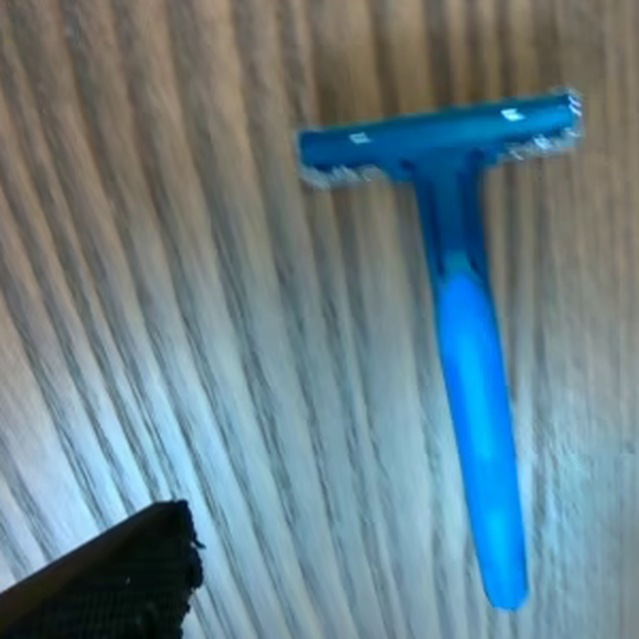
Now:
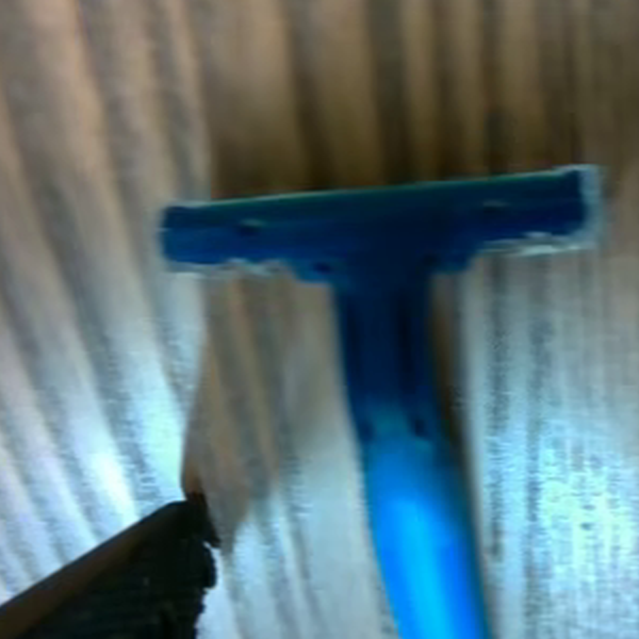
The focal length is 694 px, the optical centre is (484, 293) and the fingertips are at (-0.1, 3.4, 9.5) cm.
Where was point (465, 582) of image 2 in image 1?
[501, 387]
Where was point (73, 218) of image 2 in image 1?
[216, 151]
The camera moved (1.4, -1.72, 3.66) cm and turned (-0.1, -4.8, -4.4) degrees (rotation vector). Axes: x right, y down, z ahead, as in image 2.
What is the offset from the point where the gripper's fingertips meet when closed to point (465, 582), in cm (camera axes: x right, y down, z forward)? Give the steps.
Match in image 1: (501, 387)
Lens distortion: small
Without the rotation = (501, 387) rotated by (0.1, 4.8, 4.4) degrees = (552, 390)
Disparity in y = 390 - 582 = -192 px
Pixels from centre = 390 - 293 = 97 px
Depth = (focal length * move down - pixels from centre * move ahead) / disparity = (694 * (-1.72) - 97 * 3.66) / (-192) = (-1193.68 - 355.02) / (-192) = -1548.7 / (-192) = 8.1 cm
Right of the camera = (x - centre x) * depth / focal length = (465 - 484) * 8.1 / 694 = -0.2 cm
Down from the camera = (y - centre y) * depth / focal length = (582 - 293) * 8.1 / 694 = 3.4 cm
Offset = (right, down, depth) - fingertips = (-0.2, 3.4, 8.1) - (-0.1, 3.4, 9.5) = (-0.1, 0.0, -1.4) cm
Would the fingertips close on that exact spot? yes
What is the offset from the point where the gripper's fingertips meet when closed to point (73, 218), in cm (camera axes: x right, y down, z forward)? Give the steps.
Match in image 1: (216, 151)
Lens distortion: small
Without the rotation = (216, 151) rotated by (0.1, 4.8, 4.4) degrees = (292, 136)
Disparity in x = 292 - 73 = 219 px
Pixels from centre = 292 - 484 = -192 px
Depth = (focal length * move right - pixels from centre * move ahead) / disparity = (694 * 1.4 - (-192) * 3.66) / 219 = (971.6 - (-702.72)) / 219 = 1674.32 / 219 = 7.6 cm
Right of the camera = (x - centre x) * depth / focal length = (73 - 484) * 7.6 / 694 = -4.5 cm
Down from the camera = (y - centre y) * depth / focal length = (218 - 293) * 7.6 / 694 = -0.8 cm
Offset = (right, down, depth) - fingertips = (-4.5, -0.8, 7.6) - (-0.1, 3.4, 9.5) = (-4.4, -4.2, -1.9) cm
Would the fingertips close on that exact spot? no
